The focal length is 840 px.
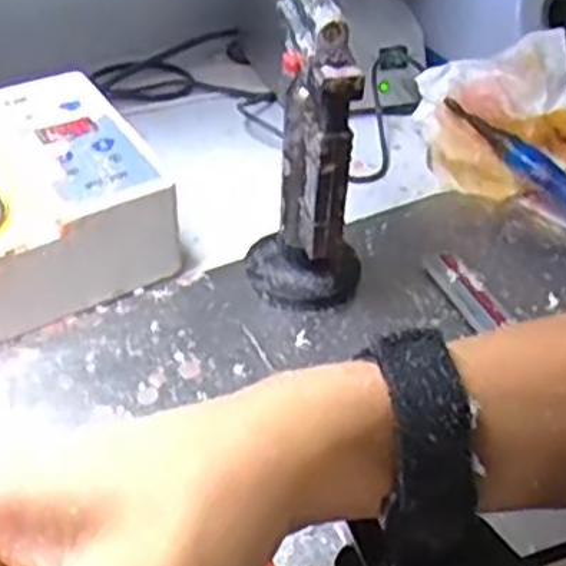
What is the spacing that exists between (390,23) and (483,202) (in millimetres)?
161

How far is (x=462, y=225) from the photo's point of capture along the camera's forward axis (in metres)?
0.485

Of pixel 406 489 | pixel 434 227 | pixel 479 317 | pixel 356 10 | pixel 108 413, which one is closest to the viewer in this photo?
pixel 406 489

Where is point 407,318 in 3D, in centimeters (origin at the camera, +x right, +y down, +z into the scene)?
(6.2, 1.8, 42.0)

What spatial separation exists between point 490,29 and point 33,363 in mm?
397

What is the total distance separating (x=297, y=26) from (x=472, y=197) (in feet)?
0.643

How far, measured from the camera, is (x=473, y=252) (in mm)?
467

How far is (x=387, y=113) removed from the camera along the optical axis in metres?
0.596

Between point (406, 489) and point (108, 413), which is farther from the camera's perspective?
point (108, 413)

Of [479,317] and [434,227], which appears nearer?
[479,317]

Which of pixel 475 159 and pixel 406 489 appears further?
pixel 475 159

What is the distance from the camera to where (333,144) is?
35.9cm

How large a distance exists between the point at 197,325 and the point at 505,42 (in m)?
0.322

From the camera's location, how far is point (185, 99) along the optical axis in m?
0.582

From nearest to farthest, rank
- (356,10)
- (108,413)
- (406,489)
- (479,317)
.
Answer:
(406,489), (108,413), (479,317), (356,10)

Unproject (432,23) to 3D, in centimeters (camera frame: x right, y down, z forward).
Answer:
(11.3, -19.6, 62.7)

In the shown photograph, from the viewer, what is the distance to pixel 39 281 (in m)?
0.385

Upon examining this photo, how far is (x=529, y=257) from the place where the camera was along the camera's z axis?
18.26 inches

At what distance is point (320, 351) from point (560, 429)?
0.563 feet

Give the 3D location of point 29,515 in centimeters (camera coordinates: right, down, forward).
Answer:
(-5.9, 5.4, 19.7)

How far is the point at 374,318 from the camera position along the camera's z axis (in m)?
0.417

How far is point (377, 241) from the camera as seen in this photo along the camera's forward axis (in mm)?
469

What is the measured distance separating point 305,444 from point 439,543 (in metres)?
0.055
